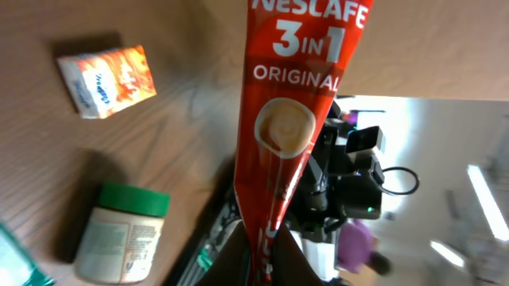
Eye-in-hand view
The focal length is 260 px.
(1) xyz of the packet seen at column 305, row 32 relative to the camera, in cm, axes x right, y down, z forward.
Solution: [1.4, -3.2, 7.5]
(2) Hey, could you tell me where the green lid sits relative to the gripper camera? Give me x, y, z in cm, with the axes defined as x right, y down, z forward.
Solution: [-12.0, 5.0, 23.3]
